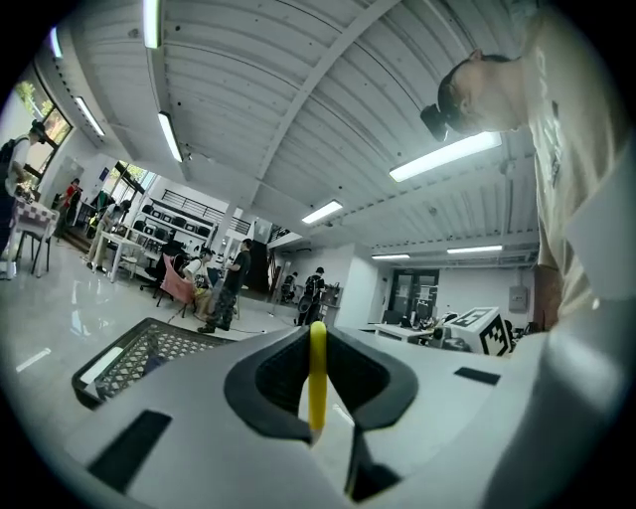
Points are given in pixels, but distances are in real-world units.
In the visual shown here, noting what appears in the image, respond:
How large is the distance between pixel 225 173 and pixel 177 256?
199.9 centimetres

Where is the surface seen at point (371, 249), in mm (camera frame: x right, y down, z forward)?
(1893, -147, 4984)

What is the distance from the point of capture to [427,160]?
1.138 meters

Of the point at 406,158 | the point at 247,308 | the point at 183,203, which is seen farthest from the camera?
the point at 183,203

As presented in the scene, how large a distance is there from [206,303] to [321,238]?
3.855 m

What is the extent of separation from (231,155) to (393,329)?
404.0 centimetres

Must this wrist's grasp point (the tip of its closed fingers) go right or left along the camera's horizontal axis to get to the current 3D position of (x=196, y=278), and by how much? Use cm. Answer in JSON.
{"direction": "left", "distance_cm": 201.8}

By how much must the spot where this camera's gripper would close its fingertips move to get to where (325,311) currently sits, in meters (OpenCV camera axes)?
(0.279, 1.765, 4.362)

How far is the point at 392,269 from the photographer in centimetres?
543.3

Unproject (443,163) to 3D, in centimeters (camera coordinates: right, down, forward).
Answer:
(125.2, -88.3, 107.5)

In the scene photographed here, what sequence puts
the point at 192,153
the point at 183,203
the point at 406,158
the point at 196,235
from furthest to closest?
the point at 183,203, the point at 196,235, the point at 192,153, the point at 406,158

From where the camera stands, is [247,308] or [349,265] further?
[349,265]

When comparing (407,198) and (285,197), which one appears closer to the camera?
(407,198)

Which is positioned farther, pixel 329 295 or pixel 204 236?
pixel 329 295

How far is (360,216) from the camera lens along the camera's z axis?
3.055 meters

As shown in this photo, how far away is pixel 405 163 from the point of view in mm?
1298

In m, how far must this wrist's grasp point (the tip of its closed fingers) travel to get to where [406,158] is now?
2.242

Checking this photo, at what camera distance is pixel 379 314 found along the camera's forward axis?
500.4 centimetres

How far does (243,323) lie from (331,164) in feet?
10.783

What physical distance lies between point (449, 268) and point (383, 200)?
3.856 meters

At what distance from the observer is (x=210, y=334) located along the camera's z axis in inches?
67.33

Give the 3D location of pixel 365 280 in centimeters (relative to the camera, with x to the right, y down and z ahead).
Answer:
(161.4, 91.1, 476.2)

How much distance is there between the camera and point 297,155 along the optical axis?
6.689 feet

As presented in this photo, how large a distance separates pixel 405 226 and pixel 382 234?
2.515ft

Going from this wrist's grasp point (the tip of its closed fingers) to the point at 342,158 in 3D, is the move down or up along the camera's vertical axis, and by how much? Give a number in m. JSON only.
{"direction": "up", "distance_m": 1.399}

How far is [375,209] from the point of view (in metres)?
2.709

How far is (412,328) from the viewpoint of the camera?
2.377 metres
